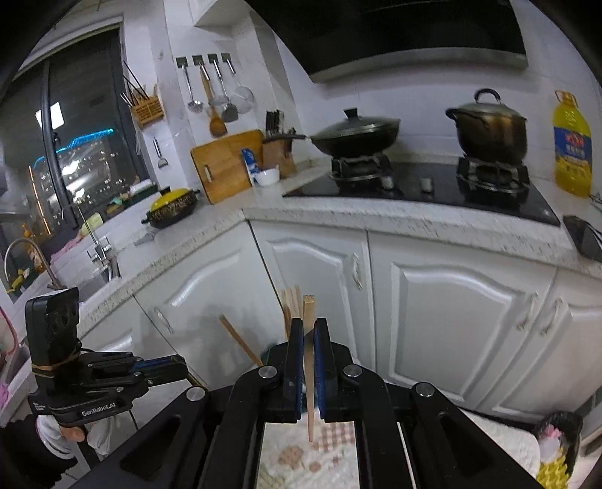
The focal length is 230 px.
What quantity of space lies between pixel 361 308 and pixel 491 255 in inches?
16.40

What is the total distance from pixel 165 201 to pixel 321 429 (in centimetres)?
98.2

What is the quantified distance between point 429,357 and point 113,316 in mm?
943

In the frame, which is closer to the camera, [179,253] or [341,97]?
[179,253]

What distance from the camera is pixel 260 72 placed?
826 millimetres

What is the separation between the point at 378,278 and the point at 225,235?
50.5cm

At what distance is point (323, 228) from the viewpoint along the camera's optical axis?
59.3 centimetres

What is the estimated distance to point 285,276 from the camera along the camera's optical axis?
33.69 inches

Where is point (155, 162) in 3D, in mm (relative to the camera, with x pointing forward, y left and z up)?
(920, 757, 534)

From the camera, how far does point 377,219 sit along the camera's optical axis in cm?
45.0

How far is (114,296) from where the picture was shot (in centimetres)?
47.6

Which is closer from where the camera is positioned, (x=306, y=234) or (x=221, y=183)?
(x=306, y=234)

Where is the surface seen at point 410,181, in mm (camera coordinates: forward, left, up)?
(560, -295, 235)

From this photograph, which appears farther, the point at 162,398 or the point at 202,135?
the point at 202,135

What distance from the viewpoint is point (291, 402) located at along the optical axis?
0.218 ft

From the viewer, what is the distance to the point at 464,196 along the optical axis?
1.367 ft

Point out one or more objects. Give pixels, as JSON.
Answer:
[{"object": "pale chopstick", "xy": [309, 339]}]

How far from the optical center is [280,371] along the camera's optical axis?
8.3 cm
